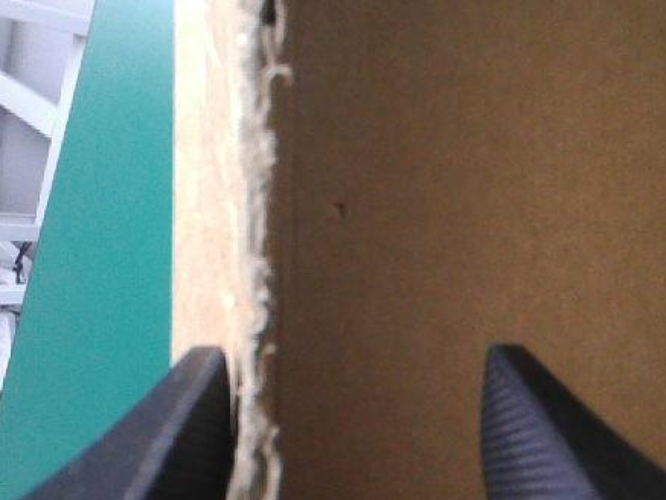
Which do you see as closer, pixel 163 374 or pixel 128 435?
pixel 128 435

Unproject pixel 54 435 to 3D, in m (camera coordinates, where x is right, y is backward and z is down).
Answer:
(-0.219, -0.615, 0.145)

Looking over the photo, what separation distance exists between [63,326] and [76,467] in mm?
557

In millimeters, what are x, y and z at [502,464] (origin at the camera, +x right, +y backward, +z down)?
(24, -107, 30)

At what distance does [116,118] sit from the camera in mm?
555

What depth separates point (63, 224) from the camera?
0.613 m

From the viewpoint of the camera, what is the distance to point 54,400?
2.023ft

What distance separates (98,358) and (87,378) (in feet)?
0.073

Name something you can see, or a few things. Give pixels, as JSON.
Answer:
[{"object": "box", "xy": [486, 102]}]

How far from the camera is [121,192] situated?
21.53 inches

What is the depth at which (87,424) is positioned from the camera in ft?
1.884

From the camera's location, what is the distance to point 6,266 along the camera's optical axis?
2.394 m

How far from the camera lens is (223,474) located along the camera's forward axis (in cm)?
11.2

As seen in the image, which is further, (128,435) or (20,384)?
(20,384)

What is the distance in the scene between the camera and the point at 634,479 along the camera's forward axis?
0.080 m

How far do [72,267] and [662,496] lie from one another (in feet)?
1.880

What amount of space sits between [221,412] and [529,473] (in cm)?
4.3
